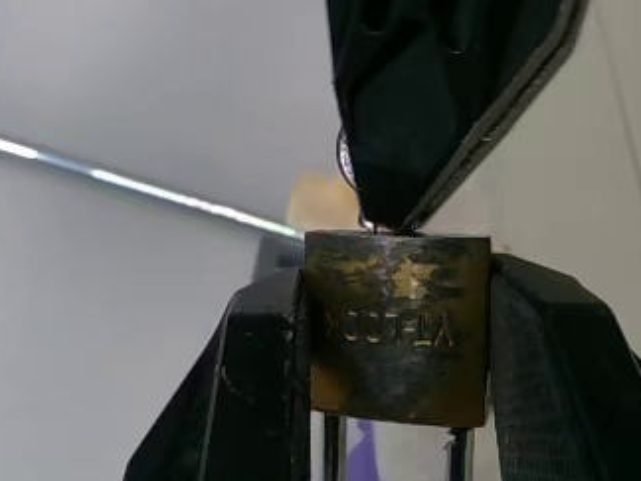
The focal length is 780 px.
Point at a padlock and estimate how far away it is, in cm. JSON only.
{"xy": [398, 301], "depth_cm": 9.7}
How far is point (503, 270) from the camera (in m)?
0.093
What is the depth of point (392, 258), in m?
0.096
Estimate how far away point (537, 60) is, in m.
0.087
